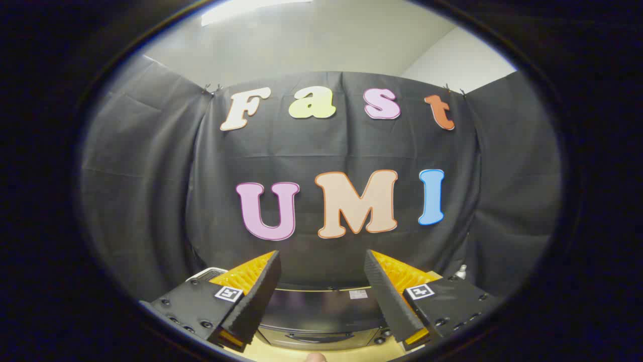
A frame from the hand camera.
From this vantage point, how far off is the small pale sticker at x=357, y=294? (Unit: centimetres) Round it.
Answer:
54 centimetres.
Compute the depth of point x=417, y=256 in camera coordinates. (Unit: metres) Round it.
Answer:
0.68 metres.
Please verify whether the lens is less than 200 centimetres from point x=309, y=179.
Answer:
Yes.
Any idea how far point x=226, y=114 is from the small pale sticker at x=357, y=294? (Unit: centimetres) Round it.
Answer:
118 centimetres.
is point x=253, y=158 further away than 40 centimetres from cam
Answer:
Yes.
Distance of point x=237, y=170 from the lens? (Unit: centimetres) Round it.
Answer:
68 centimetres.
